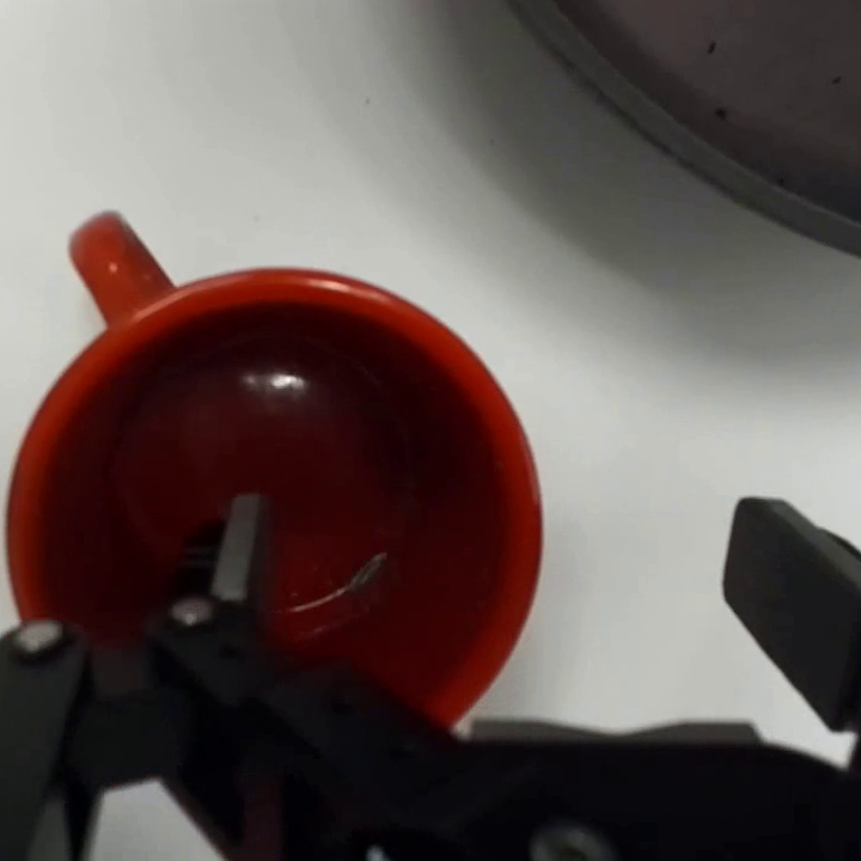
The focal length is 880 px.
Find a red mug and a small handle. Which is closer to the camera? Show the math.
Red mug: pixel (285, 441), depth ≈ 21.2 cm
Small handle: pixel (116, 264), depth ≈ 16.7 cm
Comparison: 16.7 < 21.2
Closer: small handle
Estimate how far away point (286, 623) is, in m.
0.22
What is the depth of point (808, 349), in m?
0.23
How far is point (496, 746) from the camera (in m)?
0.09
